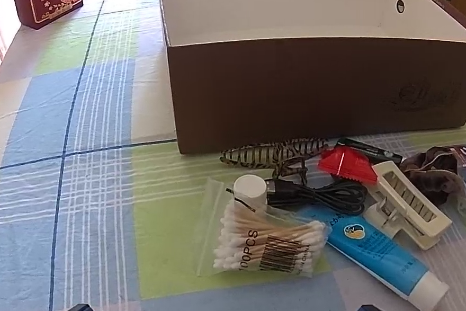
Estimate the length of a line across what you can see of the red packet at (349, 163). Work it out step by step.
Real size ≈ 4.8 cm
Edge pixels: (320, 156), (374, 170)
Size in pixels = √((374 - 320)² + (170 - 156)²) = 56 px
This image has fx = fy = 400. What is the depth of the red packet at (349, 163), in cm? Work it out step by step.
Depth = focal length · real size / size in pixels = 400 · 4.8 / 56 = 34.3 cm
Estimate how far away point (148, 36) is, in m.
0.52
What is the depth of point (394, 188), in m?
0.33
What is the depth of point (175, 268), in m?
0.30
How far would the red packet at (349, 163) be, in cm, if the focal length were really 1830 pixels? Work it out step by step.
Depth = focal length · real size / size in pixels = 1830 · 4.8 / 56 = 156.9 cm
